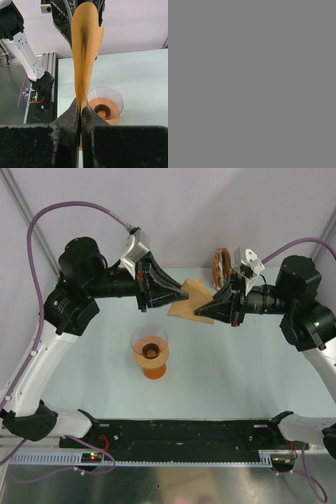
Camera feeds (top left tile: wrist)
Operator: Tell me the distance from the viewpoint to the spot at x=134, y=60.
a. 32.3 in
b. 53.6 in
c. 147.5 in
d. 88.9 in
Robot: a
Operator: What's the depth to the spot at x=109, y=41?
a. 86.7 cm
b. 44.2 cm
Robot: a
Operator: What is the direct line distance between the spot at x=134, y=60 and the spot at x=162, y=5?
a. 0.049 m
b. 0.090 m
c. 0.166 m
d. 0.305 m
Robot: d
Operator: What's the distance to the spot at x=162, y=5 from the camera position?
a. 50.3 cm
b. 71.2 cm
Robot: b
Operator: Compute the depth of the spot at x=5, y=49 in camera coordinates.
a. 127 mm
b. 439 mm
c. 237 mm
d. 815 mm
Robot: d
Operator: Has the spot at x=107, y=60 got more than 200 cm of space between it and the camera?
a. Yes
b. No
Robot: b
